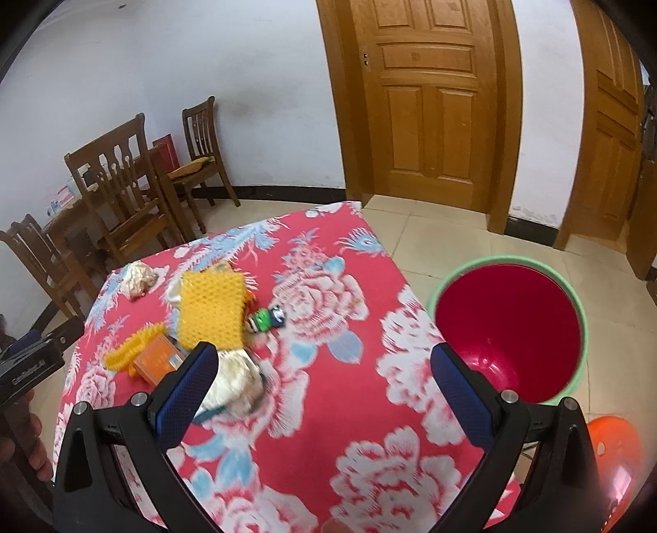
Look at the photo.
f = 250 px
### distance from the point at x=383, y=96 to the point at x=426, y=197?
[A] 113.7 inches [B] 27.3 inches [C] 44.0 inches [D] 70.7 inches
B

### Under 8 inches from the camera, the point at x=458, y=371?
[A] Yes [B] No
A

### Range to the point at x=221, y=286?
[A] 18.6 inches [B] 9.7 inches
B

